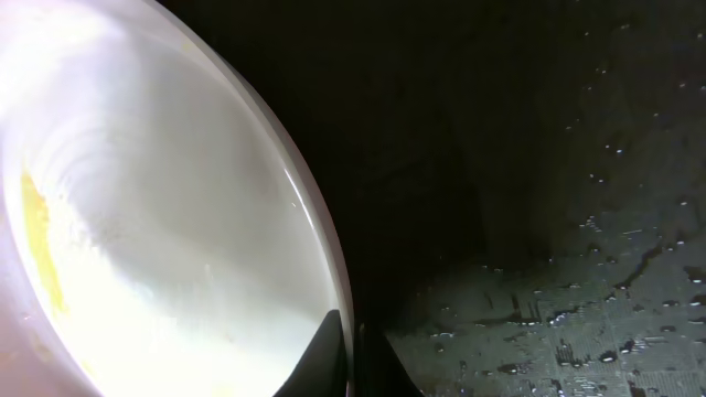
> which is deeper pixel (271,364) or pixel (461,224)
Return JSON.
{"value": "pixel (271,364)"}
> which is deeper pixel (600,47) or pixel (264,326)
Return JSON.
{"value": "pixel (264,326)"}
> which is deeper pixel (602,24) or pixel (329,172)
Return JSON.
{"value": "pixel (329,172)"}
